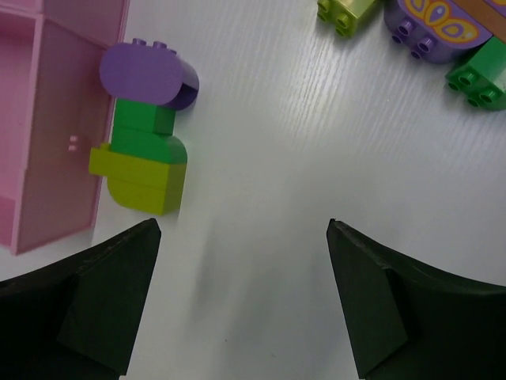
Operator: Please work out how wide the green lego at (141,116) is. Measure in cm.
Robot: 1.9 centimeters
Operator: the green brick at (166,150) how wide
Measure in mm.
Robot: 18 millimeters
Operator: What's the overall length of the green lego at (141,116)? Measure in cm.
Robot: 4.2 centimeters
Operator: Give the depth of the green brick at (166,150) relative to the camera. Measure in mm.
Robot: 217 millimeters
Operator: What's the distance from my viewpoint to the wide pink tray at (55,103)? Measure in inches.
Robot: 8.0 inches
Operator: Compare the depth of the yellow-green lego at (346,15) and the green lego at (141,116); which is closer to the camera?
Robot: the yellow-green lego
